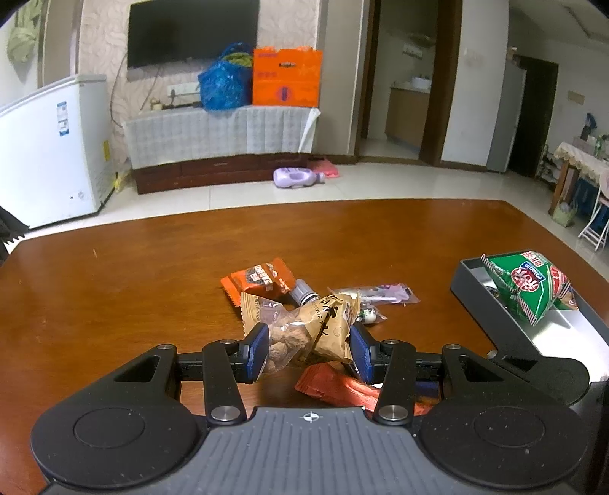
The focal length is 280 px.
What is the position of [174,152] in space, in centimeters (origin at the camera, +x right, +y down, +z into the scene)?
(-87.3, -69.4, 158.8)

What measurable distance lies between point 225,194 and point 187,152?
0.391 metres

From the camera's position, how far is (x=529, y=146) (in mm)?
3215

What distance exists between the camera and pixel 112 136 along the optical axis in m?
1.641

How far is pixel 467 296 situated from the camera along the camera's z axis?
0.303 m

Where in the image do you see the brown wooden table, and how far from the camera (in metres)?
(152, 274), 0.324 metres

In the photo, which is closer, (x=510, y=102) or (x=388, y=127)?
(x=510, y=102)

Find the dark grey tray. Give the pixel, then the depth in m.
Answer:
(480, 301), 0.283 m

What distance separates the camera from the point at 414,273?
365mm

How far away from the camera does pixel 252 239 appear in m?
0.406

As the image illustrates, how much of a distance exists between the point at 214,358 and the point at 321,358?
0.082 meters

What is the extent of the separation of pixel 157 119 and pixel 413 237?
1.690 meters

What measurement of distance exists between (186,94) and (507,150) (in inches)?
146.51

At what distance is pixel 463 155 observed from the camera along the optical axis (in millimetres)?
2754

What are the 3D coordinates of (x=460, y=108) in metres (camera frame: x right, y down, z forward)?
(1.583, -1.597, 2.387)

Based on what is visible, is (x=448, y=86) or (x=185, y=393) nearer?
(x=185, y=393)

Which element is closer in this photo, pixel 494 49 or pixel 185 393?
pixel 185 393

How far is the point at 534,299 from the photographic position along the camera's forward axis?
0.818 feet

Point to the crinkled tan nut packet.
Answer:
(305, 328)

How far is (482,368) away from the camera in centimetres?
7.5
